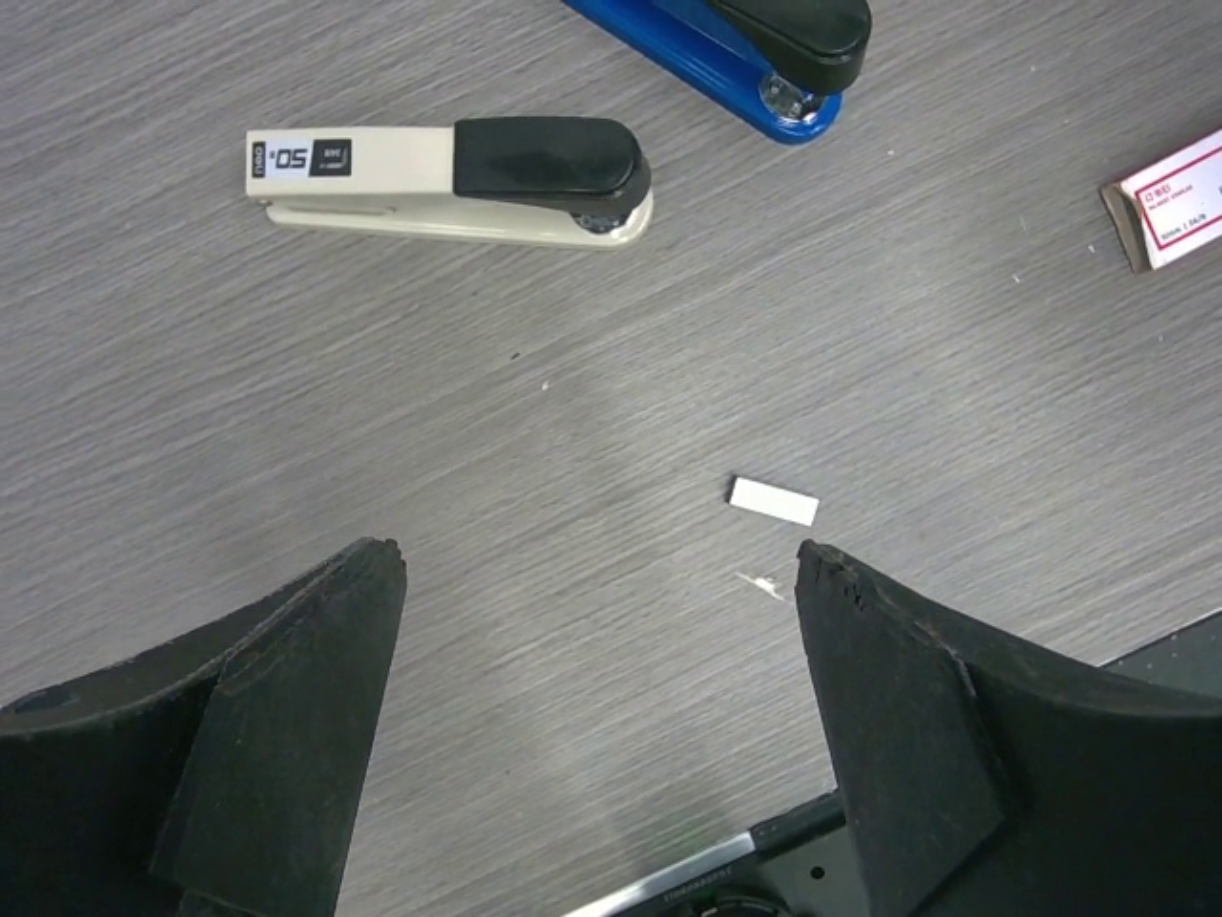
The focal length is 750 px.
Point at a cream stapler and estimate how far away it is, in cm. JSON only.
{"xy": [562, 182], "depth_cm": 24.8}
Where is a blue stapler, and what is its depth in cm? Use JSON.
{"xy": [778, 62], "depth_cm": 25.8}
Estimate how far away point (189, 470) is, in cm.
31.0
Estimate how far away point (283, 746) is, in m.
0.093
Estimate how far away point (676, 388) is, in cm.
31.4
